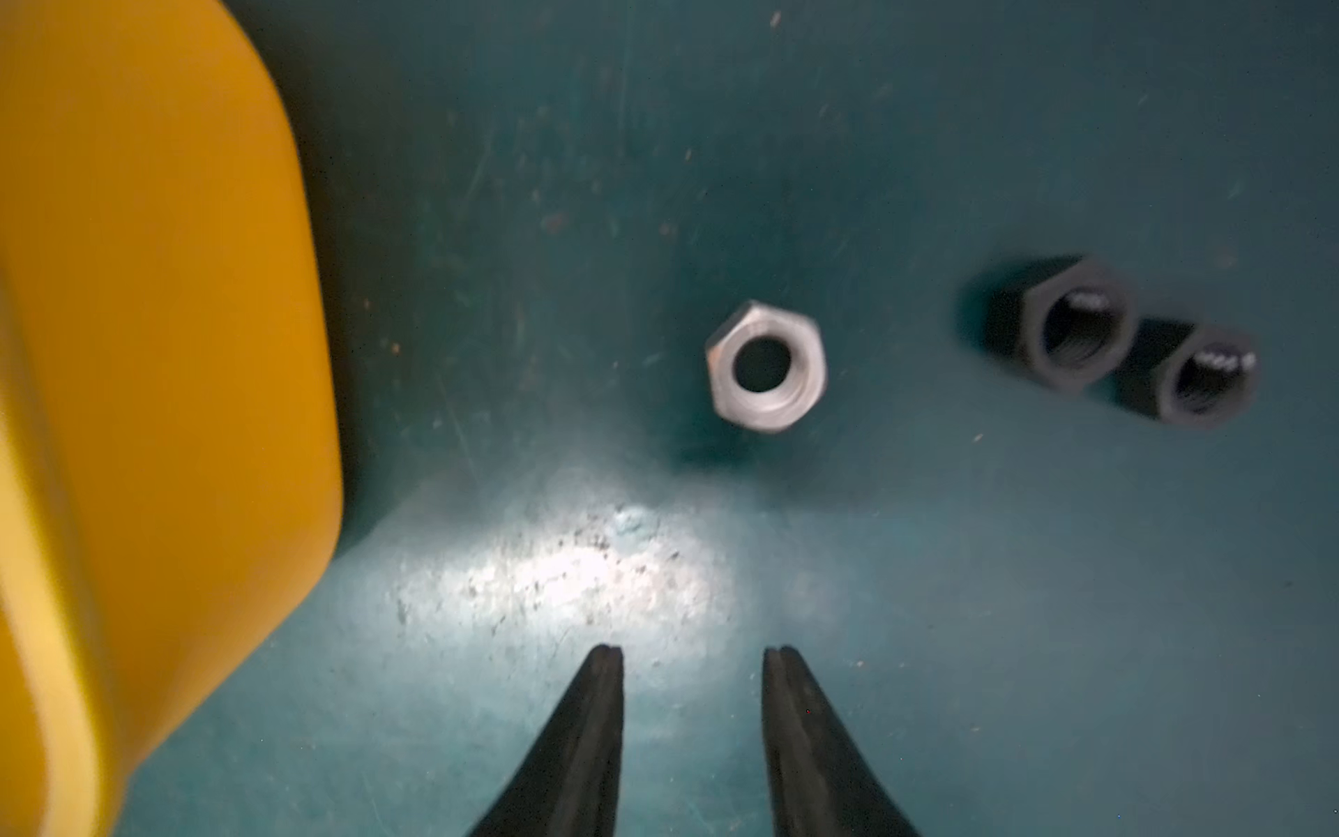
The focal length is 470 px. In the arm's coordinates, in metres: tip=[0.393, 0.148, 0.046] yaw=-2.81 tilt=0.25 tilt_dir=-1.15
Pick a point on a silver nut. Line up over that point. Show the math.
Silver nut: at (767, 365)
Spot straight below the gripper: (682, 581)
Error right in the picture ≈ 0.020 m
Error up in the picture ≈ 0.055 m
Picture right, in the arm's axes = (cos(yaw), sin(yaw)) = (cos(-2.81), sin(-2.81)) = (-0.946, -0.326)
Picture up, in the arm's axes = (-sin(yaw), cos(yaw)) = (0.326, -0.946)
Move = error right · picture right + error up · picture up = 0.020 · (-0.946, -0.326) + 0.055 · (0.326, -0.946) = (-0.001, -0.059) m
Target = tip + move = (0.393, 0.148) + (-0.001, -0.059) = (0.392, 0.089) m
Distance to move = √((-0.001)² + (-0.059)²) = 0.059 m
Already lined up (within 0.02 m)? 0.059 ≥ 0.02, so no
